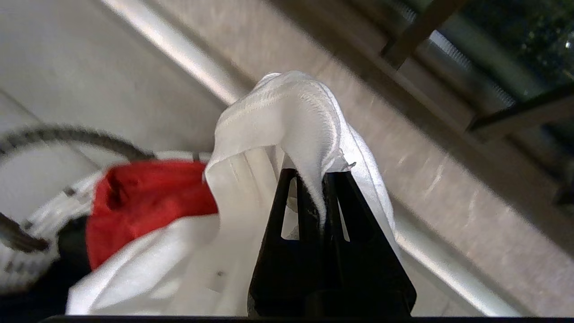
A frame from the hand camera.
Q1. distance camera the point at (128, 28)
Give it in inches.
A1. 22.8

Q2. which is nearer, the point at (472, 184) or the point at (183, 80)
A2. point at (472, 184)

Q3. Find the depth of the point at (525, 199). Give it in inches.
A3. 12.6

